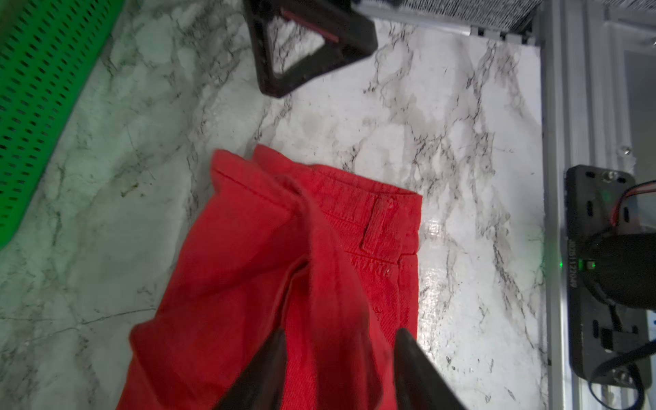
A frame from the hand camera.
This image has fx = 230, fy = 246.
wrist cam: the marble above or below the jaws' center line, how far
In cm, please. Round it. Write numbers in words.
six centimetres up
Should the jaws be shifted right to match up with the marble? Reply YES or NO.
YES
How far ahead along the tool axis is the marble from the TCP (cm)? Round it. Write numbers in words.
twenty centimetres
